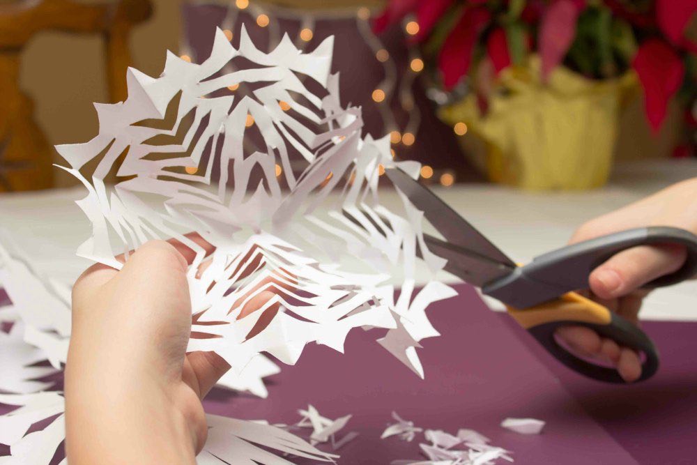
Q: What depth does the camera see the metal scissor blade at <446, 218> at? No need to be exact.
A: Roughly 57cm.
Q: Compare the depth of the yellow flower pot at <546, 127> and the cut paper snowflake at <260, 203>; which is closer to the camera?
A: The cut paper snowflake is the nearer one.
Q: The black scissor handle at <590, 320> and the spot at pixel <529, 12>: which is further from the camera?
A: The spot at pixel <529, 12>, I'd say.
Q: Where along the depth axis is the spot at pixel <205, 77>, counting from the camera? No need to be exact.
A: It's about 45cm away.
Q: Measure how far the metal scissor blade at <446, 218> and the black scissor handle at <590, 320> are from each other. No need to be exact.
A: I get 9cm.
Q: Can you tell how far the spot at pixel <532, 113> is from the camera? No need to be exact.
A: Roughly 114cm from the viewpoint.
